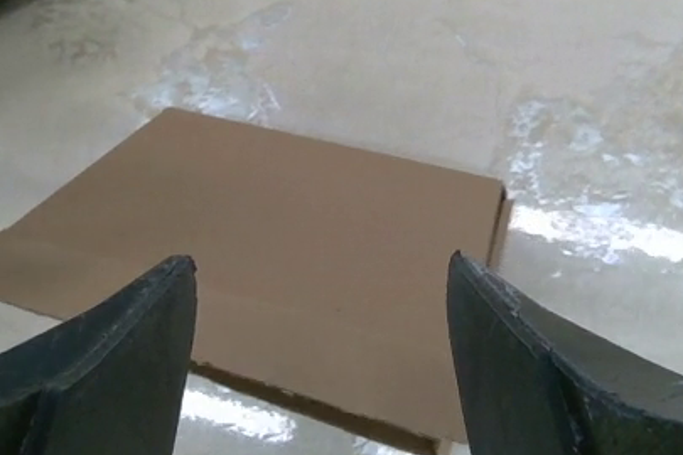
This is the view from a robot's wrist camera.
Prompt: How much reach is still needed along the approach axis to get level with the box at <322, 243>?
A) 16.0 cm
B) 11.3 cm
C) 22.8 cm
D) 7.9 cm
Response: D

